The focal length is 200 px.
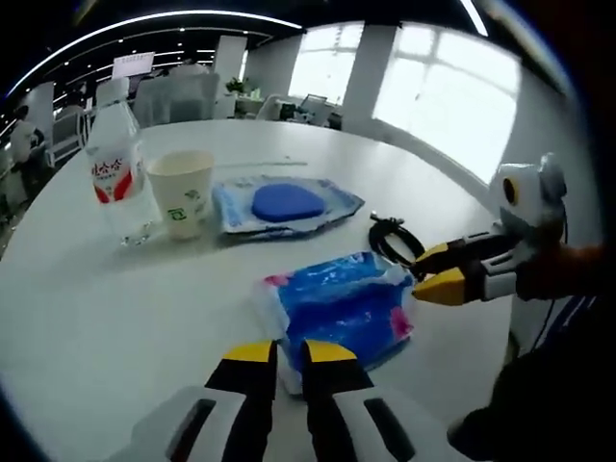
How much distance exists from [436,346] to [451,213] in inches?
16.44

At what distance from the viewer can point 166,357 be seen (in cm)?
11.4

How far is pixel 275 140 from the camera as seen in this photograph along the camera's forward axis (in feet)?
1.741

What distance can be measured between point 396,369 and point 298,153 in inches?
18.71

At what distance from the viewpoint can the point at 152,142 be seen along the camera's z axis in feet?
1.457

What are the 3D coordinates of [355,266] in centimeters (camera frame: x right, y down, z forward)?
(4.9, 2.1, 17.3)

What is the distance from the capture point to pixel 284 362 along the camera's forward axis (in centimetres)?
13.2

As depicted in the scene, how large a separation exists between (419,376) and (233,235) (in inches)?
9.64

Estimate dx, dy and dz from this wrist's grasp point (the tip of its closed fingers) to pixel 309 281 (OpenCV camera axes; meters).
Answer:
(0.010, -0.021, 0.029)

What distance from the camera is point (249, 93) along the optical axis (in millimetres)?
2419

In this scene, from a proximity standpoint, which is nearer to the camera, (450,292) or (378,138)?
(450,292)

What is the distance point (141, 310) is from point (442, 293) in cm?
26.2

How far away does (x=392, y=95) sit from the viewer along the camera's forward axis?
196.6cm

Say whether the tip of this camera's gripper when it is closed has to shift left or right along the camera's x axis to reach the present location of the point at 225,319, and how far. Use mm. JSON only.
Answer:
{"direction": "left", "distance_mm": 58}

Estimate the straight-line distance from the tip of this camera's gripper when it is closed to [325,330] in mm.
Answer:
22

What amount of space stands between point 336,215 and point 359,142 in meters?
0.618

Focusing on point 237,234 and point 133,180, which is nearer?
point 133,180

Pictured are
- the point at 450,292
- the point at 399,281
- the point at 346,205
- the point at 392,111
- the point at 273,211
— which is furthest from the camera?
the point at 392,111

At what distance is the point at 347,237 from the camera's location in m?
0.259

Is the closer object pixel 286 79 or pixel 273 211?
pixel 273 211

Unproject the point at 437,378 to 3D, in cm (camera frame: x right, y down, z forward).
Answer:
(13.4, 13.2, 12.9)

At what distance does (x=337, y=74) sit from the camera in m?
2.507

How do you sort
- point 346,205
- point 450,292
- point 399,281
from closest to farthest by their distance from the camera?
1. point 450,292
2. point 399,281
3. point 346,205

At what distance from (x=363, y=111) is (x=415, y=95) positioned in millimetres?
870

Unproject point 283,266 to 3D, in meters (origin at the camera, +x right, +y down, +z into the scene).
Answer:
(-0.016, 0.024, 0.205)

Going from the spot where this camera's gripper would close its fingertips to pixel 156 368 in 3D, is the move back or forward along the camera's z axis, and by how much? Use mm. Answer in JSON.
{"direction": "back", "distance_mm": 20}

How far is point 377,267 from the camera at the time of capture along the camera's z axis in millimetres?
177
